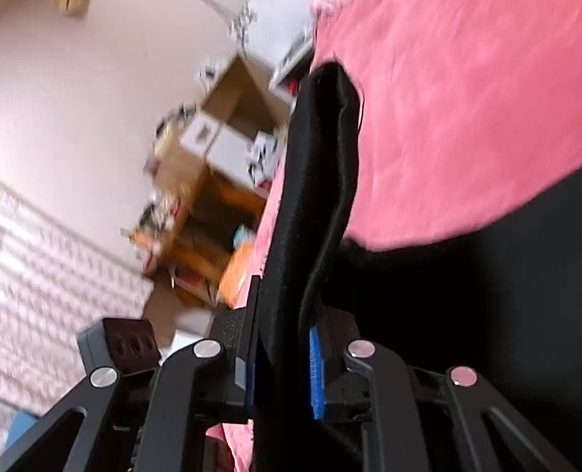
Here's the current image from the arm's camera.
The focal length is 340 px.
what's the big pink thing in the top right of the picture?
a blanket or bed cover
Checking: how far is the bed at (525, 30) from the spot at (105, 372)?
The distance is about 45.3 cm.
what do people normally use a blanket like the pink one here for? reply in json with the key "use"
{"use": "keeping warm in bed"}
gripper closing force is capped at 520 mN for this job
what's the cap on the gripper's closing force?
520 mN
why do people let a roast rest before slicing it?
resting lets the juices settle back into the meat so it stays moist.
What's the camera's distance to the bed at (525, 30)?
It's 25.8 cm away.
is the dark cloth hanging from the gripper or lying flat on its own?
hanging from the gripper
Does the camera see the point at (318, 177) from a shorter distance than the spot at (549, 169)? Write 1 for yes and 0 for no.
1
Checking: how far is the cluttered wooden shelf at (214, 177) from my camera right now?
Looks like 167.0 cm.
